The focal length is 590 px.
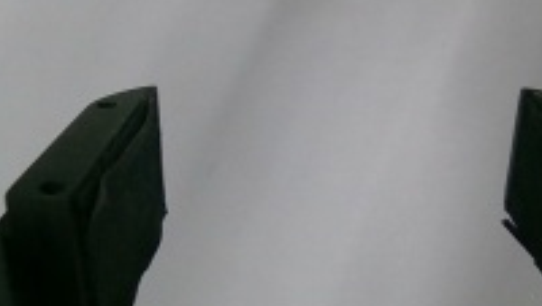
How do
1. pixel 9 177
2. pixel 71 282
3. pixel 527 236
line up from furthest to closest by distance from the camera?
pixel 9 177 → pixel 527 236 → pixel 71 282

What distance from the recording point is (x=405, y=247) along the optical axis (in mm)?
253

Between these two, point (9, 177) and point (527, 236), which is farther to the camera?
point (9, 177)

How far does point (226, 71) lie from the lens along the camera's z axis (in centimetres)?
25.9

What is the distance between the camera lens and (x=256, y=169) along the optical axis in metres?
0.25

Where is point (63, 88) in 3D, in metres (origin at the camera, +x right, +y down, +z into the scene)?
(-0.088, -0.028, 0.255)

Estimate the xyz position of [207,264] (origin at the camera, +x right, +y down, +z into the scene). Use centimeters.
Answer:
(-2.6, 4.6, 24.9)

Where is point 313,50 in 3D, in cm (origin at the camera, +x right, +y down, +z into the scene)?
(1.9, -4.6, 26.2)

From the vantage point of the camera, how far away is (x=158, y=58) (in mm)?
258

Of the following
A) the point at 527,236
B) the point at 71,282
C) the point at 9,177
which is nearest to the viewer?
the point at 71,282

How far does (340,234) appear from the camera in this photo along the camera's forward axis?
0.25m

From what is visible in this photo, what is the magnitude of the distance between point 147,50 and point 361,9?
0.320 ft

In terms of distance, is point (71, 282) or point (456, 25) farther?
point (456, 25)

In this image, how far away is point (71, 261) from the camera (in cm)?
7.4

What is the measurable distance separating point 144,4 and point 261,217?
0.11 meters

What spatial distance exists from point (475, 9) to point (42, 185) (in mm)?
240

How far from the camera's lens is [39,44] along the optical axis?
10.10 inches

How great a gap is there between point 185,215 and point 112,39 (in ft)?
0.27

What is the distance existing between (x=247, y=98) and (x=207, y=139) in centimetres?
2.5

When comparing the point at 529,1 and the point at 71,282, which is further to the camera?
the point at 529,1

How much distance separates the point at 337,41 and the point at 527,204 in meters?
0.17

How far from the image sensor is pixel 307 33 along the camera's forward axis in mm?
262

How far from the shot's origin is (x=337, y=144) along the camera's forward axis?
25.7cm
